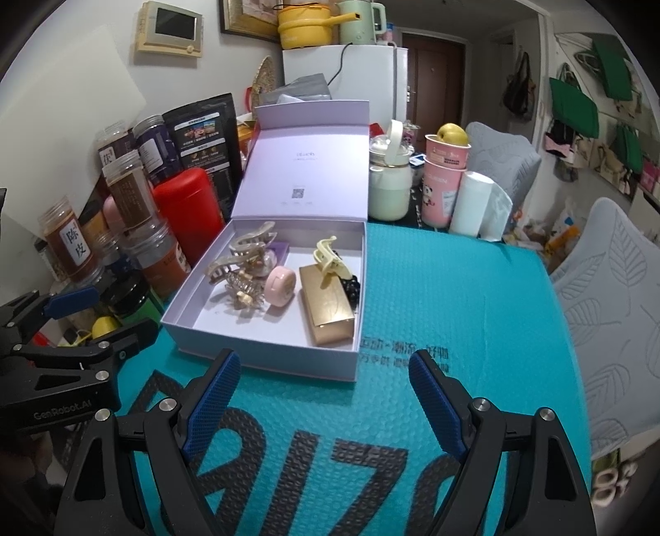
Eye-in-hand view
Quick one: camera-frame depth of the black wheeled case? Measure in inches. I can't see the black wheeled case here.
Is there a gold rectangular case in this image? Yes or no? Yes
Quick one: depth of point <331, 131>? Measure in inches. 16.6 inches
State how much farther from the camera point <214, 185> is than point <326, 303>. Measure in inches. 5.7 inches
